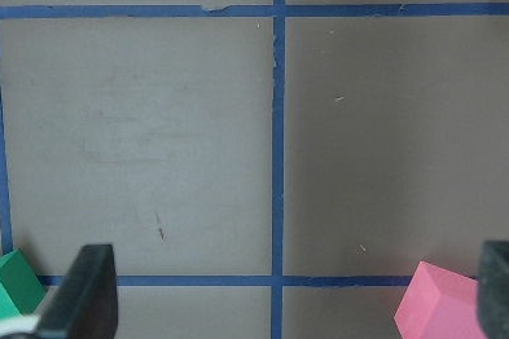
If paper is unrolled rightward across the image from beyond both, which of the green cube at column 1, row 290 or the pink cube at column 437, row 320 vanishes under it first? The green cube.
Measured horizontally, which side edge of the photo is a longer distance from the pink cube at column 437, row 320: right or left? Left.
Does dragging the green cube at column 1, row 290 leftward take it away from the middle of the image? Yes.
